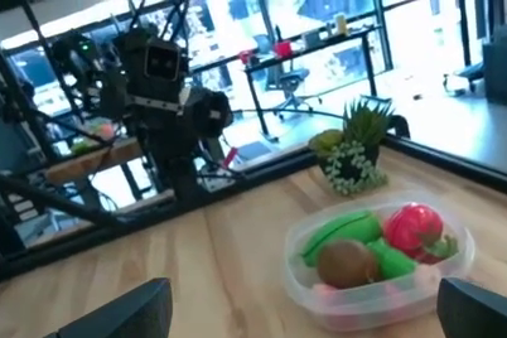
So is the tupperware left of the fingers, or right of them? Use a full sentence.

From the hand's current position, the tupperware is to the right.

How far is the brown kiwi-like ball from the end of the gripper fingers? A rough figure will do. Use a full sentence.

From the end effector fingertips to the brown kiwi-like ball it is 27 cm.

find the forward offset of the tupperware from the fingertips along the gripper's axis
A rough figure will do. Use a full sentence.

Measured along the approach axis, the fingertips are short of the tupperware by 19 cm.

